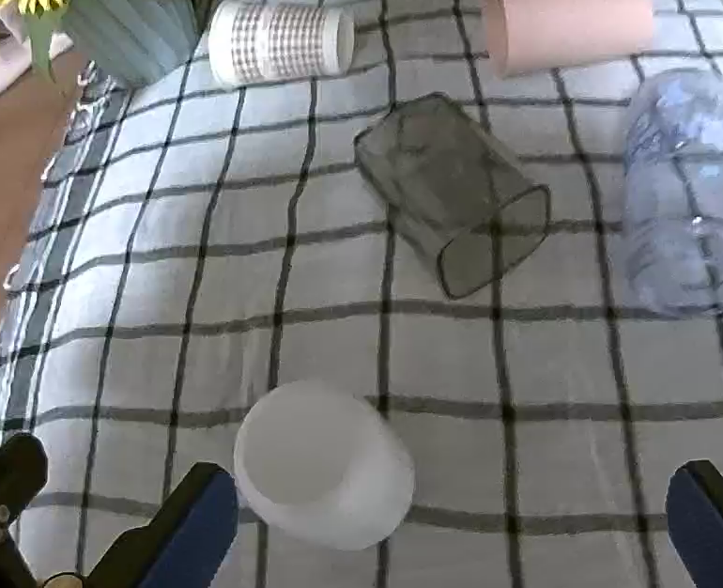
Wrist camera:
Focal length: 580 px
Camera-to-point at (450, 380) range? Answer: approx. 27.6 cm
I need to know which is nearer the camera, the point at (453, 354) or the point at (311, 67). Answer: the point at (453, 354)
How far away from the viewer does the point at (603, 379) sit? Answer: approx. 25.5 cm
Depth of the point at (694, 57) from the viewer? Answer: approx. 34.6 cm
Guess how far the point at (510, 317) is from the lens. Answer: approx. 28.4 cm
